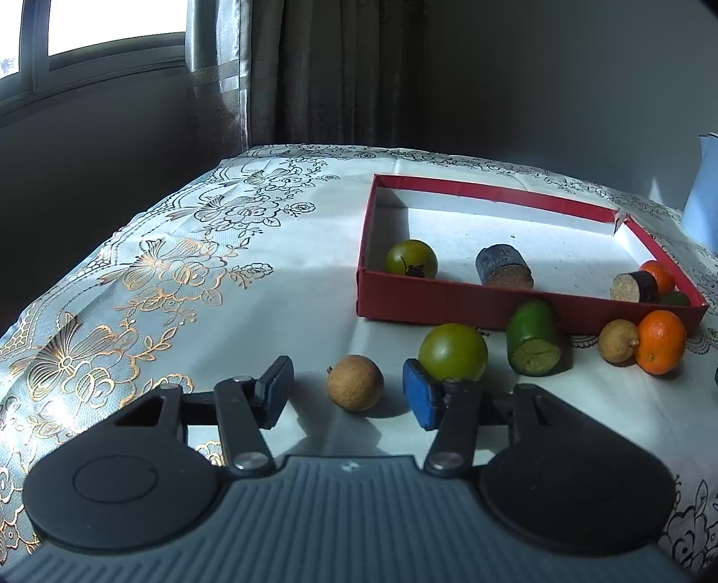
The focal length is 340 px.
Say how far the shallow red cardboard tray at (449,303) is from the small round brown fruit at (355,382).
Just about 7.5 cm.
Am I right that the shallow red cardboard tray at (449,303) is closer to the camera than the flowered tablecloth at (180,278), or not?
Yes
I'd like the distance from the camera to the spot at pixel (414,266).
Around 20.1 cm.
